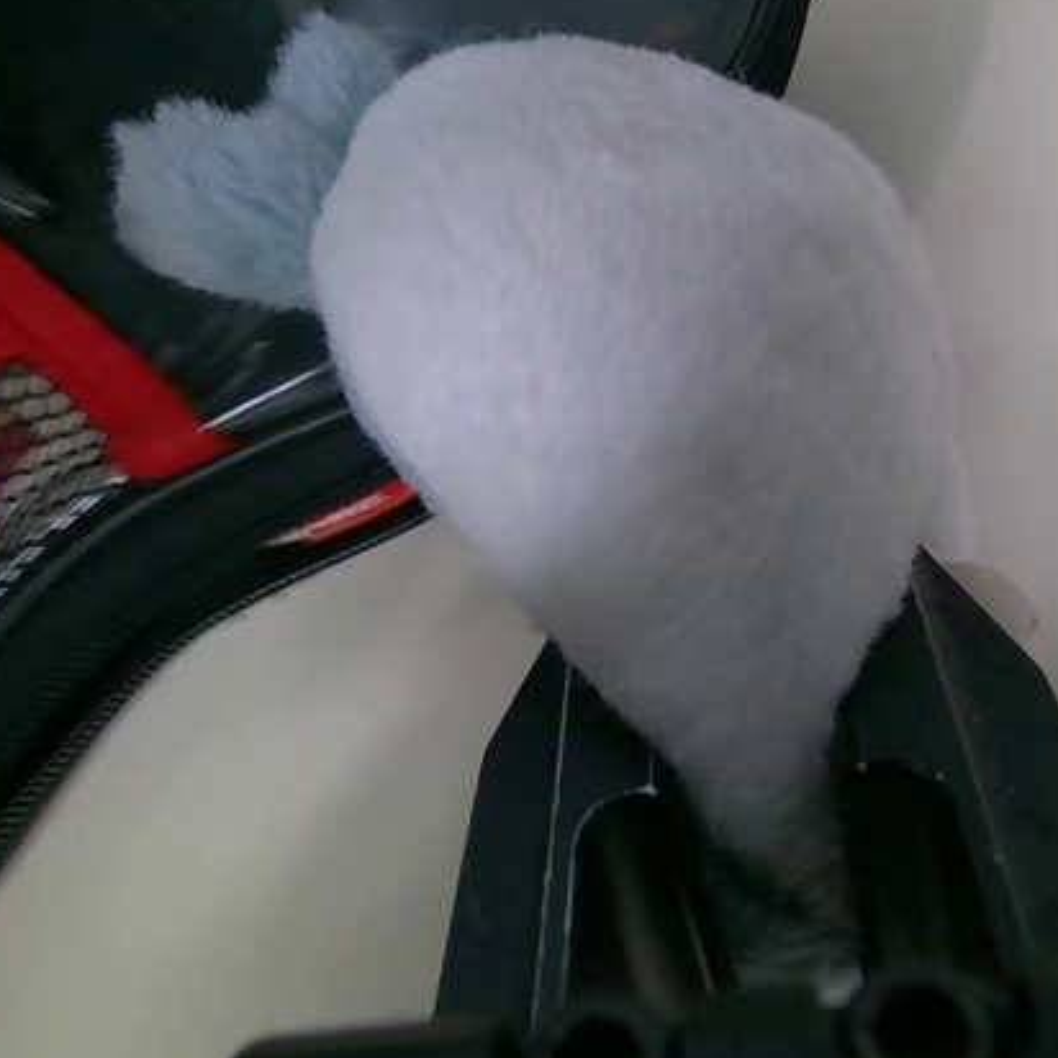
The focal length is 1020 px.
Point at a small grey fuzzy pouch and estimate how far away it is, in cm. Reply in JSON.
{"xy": [638, 376], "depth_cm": 5.9}
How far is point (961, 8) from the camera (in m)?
0.169
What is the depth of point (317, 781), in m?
0.139
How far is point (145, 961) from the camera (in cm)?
13.3
